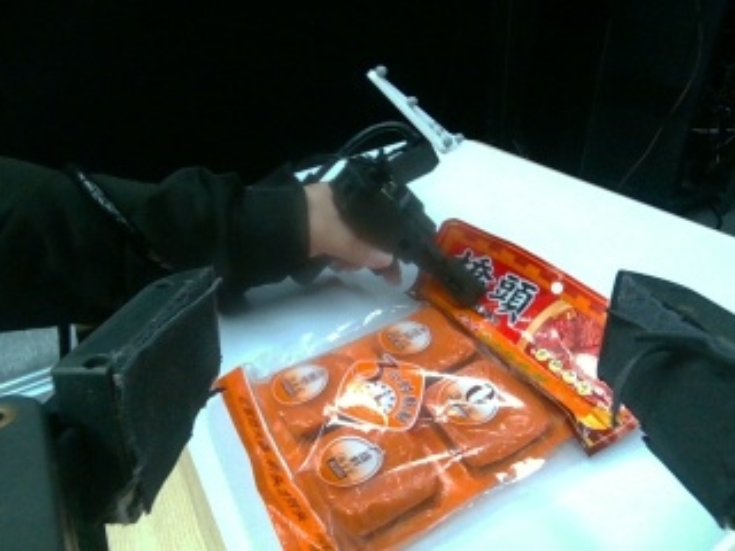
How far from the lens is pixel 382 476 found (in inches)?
10.52

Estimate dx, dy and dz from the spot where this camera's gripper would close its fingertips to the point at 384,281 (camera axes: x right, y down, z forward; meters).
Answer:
(0.008, -0.001, 0.331)

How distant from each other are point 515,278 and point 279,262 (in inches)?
7.07

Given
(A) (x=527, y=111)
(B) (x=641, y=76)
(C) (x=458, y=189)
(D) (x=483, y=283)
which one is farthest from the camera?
(A) (x=527, y=111)

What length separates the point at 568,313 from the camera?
0.348 m

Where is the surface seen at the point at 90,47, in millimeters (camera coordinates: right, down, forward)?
(-544, -450, 966)

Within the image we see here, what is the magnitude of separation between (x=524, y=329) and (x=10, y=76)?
1043 mm

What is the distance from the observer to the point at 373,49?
52.69 inches

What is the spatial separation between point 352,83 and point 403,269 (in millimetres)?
1036

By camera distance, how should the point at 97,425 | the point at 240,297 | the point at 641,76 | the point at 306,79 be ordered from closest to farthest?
1. the point at 97,425
2. the point at 240,297
3. the point at 306,79
4. the point at 641,76

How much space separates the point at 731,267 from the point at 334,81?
109.3 centimetres

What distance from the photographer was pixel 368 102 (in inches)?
55.44

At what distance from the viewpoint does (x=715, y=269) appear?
16.84 inches

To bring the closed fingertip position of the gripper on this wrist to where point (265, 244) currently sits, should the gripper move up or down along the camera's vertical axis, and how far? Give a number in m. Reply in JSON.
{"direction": "up", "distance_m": 0.030}

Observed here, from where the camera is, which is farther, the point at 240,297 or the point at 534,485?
the point at 240,297

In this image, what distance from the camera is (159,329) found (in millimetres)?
71

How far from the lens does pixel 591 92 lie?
1504mm

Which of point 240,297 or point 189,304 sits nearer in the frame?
point 189,304

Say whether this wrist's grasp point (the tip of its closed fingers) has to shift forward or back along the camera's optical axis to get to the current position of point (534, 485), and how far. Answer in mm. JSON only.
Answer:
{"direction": "forward", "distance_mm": 163}

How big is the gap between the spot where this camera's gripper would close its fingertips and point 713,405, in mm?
60

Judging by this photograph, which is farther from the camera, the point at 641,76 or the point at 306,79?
the point at 641,76

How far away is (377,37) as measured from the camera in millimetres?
1331

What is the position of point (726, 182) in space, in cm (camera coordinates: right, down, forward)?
(116.7, -30.3, 162.8)

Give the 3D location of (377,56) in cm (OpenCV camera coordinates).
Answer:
(2.8, -59.8, 135.8)

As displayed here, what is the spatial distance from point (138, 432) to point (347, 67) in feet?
4.523

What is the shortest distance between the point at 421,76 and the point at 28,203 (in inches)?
52.14

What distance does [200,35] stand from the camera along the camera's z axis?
107.2cm
